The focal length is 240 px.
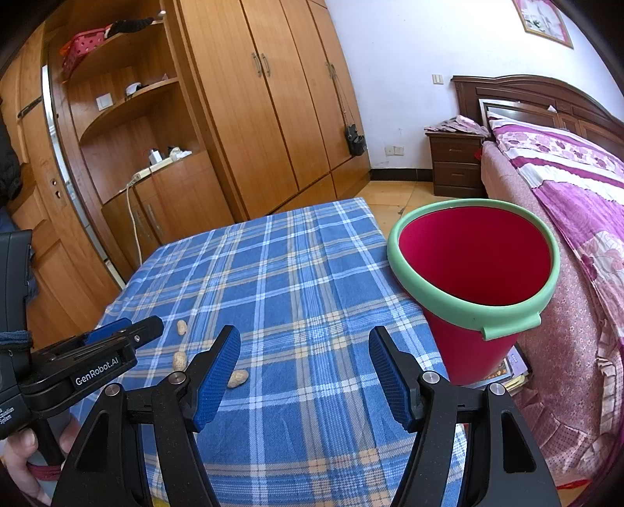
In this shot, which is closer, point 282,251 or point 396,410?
point 396,410

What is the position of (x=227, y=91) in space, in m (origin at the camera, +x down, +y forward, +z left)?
(-0.756, 0.793, 0.341)

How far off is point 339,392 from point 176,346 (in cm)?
21.6

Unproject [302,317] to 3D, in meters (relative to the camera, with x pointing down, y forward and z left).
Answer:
(0.057, 0.266, 0.004)

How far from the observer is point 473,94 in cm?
118.5

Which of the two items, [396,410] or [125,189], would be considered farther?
[125,189]

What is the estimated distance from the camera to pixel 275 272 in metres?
0.354

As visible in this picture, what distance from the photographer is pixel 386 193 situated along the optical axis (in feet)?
6.294

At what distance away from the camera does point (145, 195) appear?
0.773 m

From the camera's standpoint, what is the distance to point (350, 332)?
9.10 inches

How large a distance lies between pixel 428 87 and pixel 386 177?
0.986m

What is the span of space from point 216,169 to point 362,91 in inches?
64.86

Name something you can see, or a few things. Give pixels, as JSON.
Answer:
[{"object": "purple floral cover", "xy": [566, 164]}]

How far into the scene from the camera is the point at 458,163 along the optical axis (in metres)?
1.401

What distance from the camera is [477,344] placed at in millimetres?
217

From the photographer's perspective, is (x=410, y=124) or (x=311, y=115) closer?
(x=311, y=115)

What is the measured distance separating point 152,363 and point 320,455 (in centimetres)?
24.3

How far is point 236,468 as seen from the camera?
138mm
